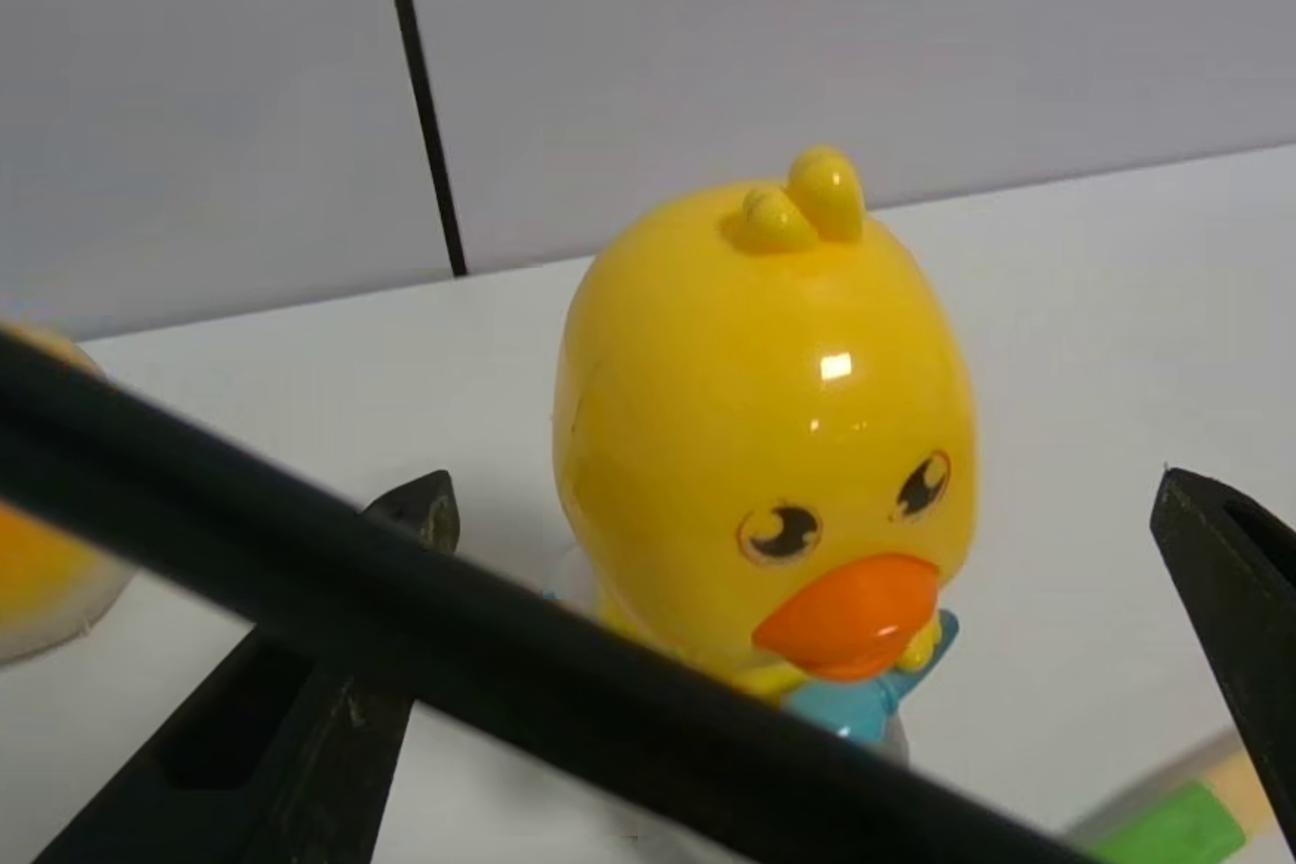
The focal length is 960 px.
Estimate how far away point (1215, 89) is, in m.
0.308
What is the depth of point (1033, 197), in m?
0.311
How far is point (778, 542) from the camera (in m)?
0.099
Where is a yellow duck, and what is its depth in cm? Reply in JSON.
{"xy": [762, 378], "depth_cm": 9.4}
